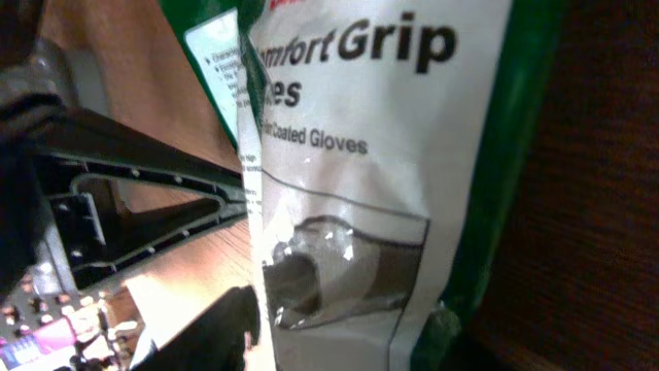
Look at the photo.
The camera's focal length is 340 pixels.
What distance lies between the package and the tips of the gripper in inches? Answer in JSON. Answer: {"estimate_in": 2.5}
